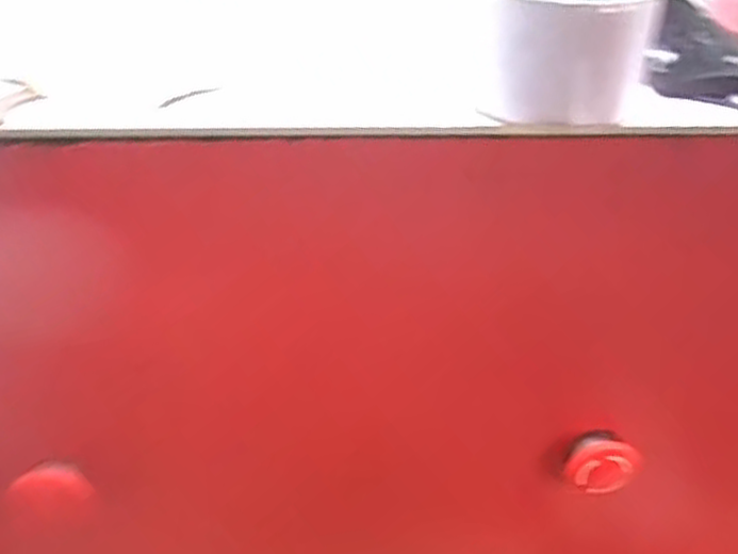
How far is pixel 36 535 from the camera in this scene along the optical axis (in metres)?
0.499

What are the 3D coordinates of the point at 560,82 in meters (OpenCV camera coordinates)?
(0.083, -0.082, 0.348)

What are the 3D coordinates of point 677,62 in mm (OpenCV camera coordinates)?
(159, -109, 414)

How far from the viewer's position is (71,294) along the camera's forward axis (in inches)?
21.98

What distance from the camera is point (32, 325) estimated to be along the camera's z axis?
53.9 centimetres

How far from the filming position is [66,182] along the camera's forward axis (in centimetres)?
54.6

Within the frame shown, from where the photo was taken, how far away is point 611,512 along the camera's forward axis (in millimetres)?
565

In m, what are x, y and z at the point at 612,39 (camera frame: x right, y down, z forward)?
(0.100, -0.095, 0.331)

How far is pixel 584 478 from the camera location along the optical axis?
0.427 metres

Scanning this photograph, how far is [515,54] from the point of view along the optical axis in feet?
1.155

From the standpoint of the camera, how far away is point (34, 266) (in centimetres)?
54.1

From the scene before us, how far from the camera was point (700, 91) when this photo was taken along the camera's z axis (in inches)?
15.65
